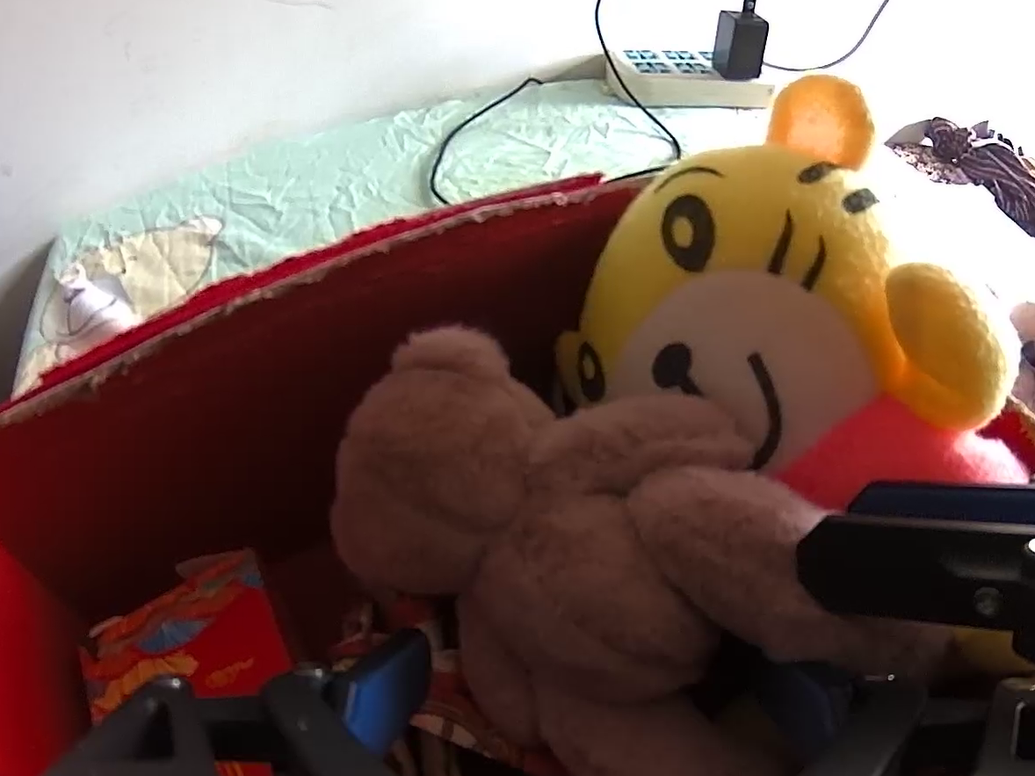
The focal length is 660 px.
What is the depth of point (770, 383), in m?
0.148
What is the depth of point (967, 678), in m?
0.119
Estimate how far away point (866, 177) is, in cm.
14.2
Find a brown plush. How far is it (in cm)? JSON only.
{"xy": [597, 545], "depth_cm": 13.8}
